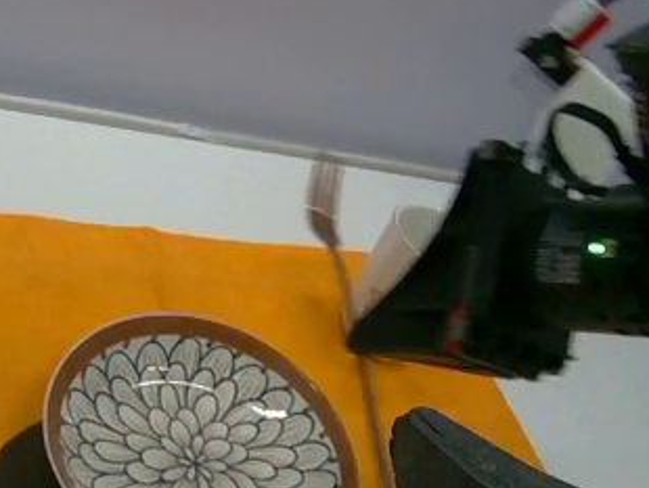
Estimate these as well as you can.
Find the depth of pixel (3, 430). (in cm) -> approximately 46.1cm
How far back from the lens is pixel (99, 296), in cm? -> approximately 58.2cm
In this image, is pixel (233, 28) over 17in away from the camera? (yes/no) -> yes
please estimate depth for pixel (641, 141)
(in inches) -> approximately 12.1in
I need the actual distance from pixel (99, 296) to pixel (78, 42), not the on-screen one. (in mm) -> approximately 271mm
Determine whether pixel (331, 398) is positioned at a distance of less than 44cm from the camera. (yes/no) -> no
